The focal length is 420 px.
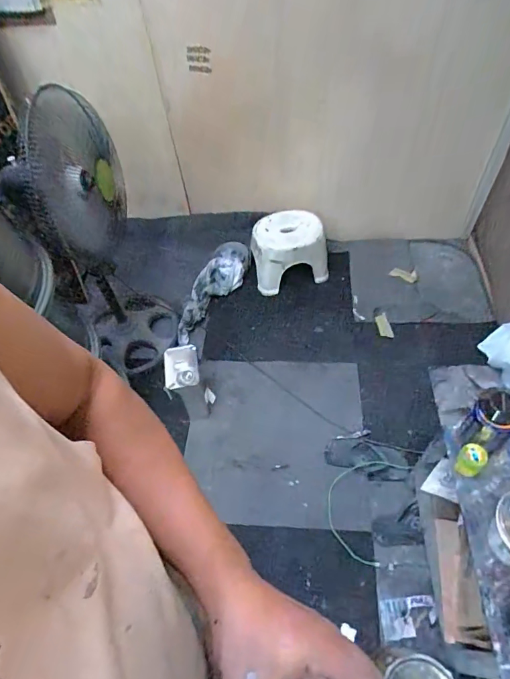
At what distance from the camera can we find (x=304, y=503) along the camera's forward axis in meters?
1.23

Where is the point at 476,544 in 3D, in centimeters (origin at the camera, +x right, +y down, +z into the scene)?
(36.8, 34.3, 67.1)

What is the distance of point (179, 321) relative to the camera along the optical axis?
1.61 m

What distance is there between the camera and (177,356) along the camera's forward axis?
129.7 cm

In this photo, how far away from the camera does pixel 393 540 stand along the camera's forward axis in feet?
3.79

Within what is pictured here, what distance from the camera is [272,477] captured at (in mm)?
1280

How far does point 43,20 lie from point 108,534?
58.33 inches

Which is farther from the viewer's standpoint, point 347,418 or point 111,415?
point 347,418

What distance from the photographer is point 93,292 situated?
5.040 ft

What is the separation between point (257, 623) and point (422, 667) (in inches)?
31.07

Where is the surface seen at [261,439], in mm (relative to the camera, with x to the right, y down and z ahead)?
(20, 335, 1369)

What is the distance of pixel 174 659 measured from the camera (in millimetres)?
263

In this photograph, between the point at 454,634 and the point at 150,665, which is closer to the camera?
the point at 150,665

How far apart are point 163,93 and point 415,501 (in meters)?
1.49

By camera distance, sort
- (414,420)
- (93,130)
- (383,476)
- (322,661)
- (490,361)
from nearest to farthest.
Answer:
(322,661) < (490,361) < (93,130) < (383,476) < (414,420)

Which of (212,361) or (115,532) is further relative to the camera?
(212,361)

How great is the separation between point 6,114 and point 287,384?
1.19 m

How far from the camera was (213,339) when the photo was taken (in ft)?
5.18

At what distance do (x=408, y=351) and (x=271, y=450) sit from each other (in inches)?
28.28

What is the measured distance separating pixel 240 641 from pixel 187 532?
0.296 ft

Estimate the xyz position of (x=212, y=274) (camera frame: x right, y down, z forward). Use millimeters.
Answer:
(-174, -260, 1720)

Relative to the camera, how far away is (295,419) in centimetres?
142.4

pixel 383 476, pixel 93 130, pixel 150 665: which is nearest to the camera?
pixel 150 665
